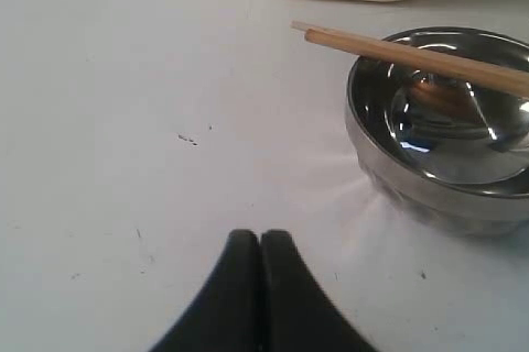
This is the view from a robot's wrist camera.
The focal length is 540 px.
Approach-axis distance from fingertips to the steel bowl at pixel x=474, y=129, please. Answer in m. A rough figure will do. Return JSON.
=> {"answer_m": 0.16}
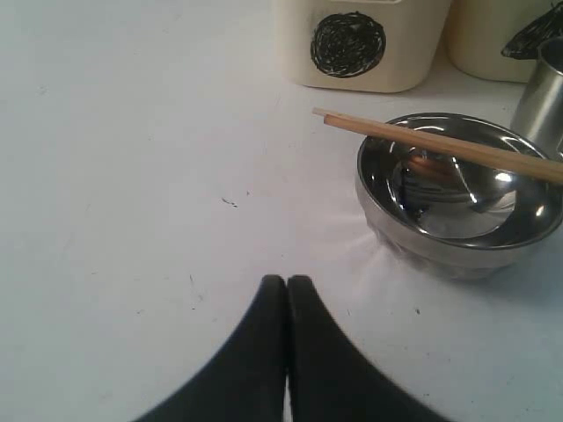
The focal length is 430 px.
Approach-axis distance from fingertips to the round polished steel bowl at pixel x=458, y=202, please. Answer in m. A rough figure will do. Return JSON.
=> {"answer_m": 0.15}
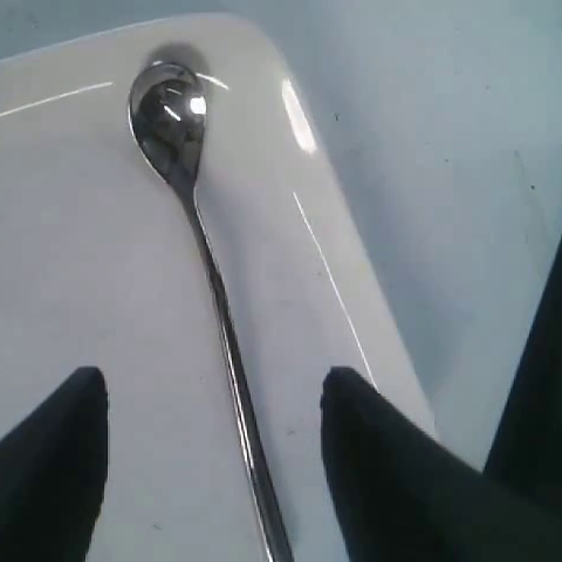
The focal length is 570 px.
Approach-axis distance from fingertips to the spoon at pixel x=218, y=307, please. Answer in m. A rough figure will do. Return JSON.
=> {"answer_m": 0.10}
